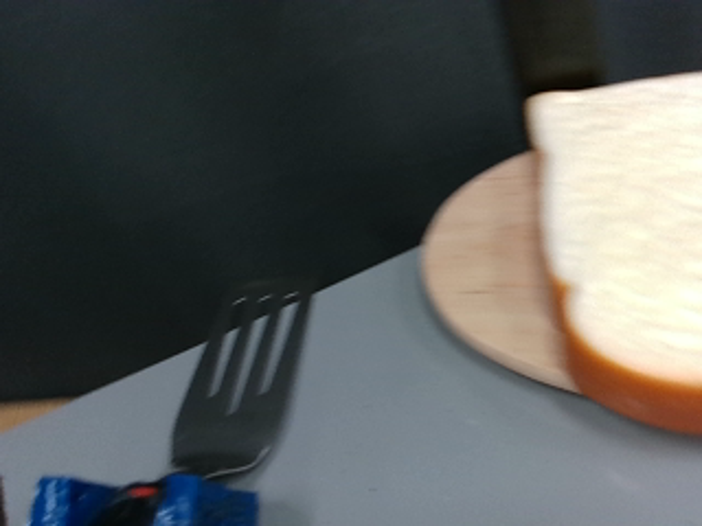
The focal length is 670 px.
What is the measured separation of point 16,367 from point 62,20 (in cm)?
34.1

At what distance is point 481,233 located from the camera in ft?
0.81

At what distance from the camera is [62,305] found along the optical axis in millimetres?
519

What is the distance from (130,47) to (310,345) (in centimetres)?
21.6

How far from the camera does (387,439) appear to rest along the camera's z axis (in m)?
0.22

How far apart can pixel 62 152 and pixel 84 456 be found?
0.23m

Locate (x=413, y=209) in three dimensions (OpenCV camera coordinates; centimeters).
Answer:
(3.3, -3.4, 42.8)

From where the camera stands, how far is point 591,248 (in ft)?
0.65

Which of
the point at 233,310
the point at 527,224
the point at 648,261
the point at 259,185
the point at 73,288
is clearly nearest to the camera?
the point at 648,261

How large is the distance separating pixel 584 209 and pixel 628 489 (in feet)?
0.27

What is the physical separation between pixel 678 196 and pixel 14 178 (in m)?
0.39

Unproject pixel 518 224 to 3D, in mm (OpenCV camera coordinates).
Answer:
(57, -13, 243)

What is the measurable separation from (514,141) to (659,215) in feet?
0.64

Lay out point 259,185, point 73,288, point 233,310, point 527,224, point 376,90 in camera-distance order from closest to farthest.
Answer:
1. point 527,224
2. point 233,310
3. point 376,90
4. point 259,185
5. point 73,288

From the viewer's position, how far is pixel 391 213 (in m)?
0.43

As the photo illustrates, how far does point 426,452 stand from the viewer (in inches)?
8.30

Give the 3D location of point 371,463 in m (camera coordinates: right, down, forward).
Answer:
(0.003, 0.064, 0.213)

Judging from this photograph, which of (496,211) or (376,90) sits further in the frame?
(376,90)

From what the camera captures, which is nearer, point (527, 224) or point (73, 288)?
point (527, 224)

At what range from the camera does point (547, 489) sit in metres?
0.19

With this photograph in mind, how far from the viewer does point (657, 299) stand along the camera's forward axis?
181 millimetres

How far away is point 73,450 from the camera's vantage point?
251mm

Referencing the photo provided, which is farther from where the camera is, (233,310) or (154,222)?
(154,222)
